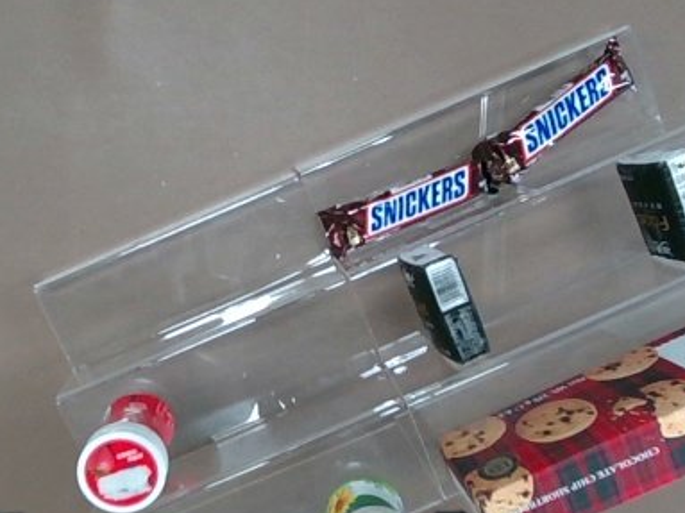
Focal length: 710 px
viewer distance to point [233, 129]: 56.9 centimetres
d(point [414, 351], point [233, 129]): 23.7 centimetres
line length point [353, 63] to point [485, 201]: 15.3 centimetres
